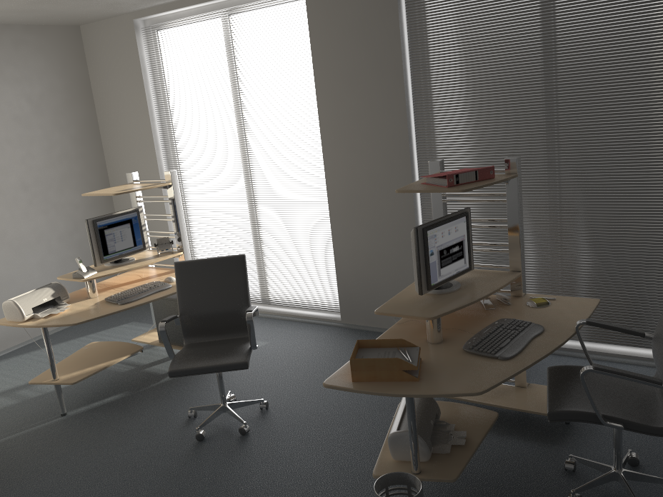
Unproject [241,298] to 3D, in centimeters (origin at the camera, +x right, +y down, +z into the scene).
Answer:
(-61, 33, 424)

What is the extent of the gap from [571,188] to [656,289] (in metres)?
0.86

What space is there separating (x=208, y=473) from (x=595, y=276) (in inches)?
114

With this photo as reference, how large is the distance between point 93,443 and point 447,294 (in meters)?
2.48

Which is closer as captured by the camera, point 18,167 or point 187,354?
point 187,354

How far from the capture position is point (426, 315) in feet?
10.7

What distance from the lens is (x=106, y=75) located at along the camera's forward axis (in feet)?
21.1

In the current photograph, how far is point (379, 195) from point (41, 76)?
11.8ft

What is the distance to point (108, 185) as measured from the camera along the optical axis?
6.84 m

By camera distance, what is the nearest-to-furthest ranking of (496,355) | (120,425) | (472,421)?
(496,355)
(472,421)
(120,425)

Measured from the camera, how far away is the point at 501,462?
3469 millimetres

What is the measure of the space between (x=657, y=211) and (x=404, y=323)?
1.91 meters

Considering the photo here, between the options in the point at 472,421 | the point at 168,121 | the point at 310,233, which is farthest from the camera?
the point at 168,121

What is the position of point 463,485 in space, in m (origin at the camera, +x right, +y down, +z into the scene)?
(0.68, 1.23, 3.30)

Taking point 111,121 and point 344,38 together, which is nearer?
point 344,38

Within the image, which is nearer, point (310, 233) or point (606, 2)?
point (606, 2)

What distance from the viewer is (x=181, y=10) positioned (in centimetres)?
583

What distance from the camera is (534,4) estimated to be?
420 cm

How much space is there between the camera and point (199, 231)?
642cm

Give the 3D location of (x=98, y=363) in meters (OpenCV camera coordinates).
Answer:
(-1.73, 0.85, 4.70)

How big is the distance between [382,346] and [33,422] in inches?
112

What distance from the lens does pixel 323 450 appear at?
376cm

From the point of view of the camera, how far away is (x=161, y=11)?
5818 mm
